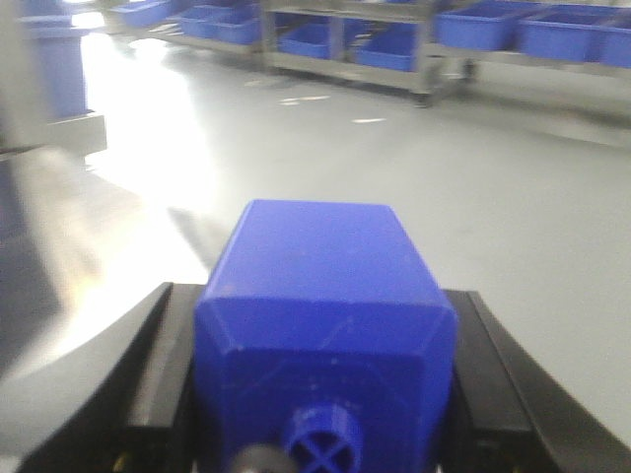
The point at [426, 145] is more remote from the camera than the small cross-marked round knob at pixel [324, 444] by 2.4 m.
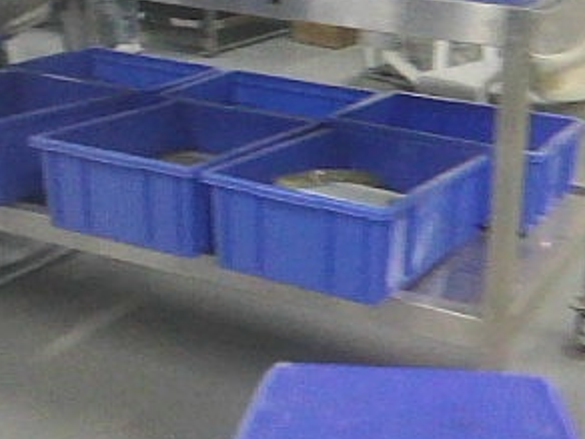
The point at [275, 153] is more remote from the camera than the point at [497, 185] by 0.5 m.
